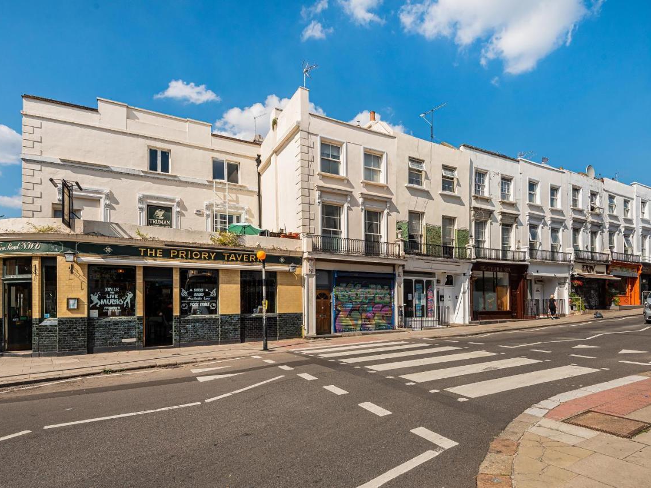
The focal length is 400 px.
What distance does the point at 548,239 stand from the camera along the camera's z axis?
2835 centimetres

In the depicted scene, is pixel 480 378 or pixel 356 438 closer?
pixel 356 438

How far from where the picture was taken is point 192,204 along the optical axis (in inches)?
833

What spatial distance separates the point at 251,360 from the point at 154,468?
24.9 feet

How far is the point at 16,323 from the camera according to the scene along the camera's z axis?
14.3 m

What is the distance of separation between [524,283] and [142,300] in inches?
917

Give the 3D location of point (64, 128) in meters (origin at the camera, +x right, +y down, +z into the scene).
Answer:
(-12.01, -5.34, 18.81)

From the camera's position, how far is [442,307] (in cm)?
2354

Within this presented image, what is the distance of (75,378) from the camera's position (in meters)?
10.6

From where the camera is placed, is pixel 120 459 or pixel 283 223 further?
pixel 283 223

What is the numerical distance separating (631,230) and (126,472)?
138 feet

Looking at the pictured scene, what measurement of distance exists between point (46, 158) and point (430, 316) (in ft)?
68.0

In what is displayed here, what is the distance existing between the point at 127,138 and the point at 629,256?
38815mm

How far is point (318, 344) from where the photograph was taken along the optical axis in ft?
51.4

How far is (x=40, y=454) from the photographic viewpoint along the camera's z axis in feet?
16.6

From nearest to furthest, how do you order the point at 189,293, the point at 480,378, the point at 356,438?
the point at 356,438 < the point at 480,378 < the point at 189,293

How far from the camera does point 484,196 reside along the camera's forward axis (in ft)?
83.6

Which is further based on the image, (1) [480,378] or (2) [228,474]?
(1) [480,378]

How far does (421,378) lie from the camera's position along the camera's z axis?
838cm

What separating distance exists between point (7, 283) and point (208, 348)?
726 cm

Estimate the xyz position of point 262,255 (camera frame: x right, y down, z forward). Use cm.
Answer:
(-223, 40, 1428)

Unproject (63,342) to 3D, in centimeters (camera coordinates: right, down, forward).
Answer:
(-892, 336, 1389)

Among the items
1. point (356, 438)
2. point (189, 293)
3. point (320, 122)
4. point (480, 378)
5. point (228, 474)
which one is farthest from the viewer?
point (320, 122)
